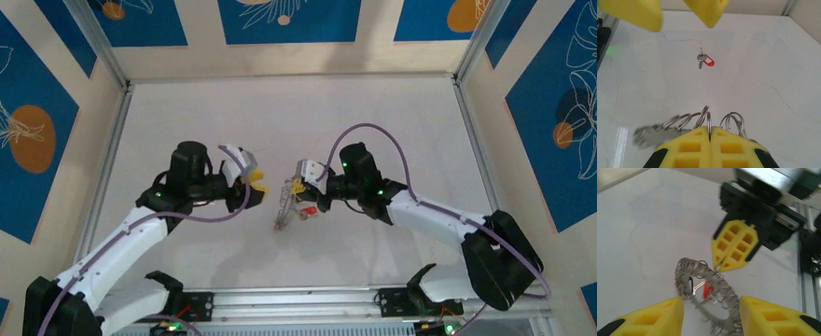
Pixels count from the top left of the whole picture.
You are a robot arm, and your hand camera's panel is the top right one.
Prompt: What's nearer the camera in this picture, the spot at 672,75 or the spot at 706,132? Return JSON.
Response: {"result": "spot at 706,132"}

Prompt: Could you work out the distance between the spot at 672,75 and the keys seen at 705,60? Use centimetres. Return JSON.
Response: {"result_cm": 9.8}

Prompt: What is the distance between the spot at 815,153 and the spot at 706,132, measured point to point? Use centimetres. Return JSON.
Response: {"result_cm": 27.8}

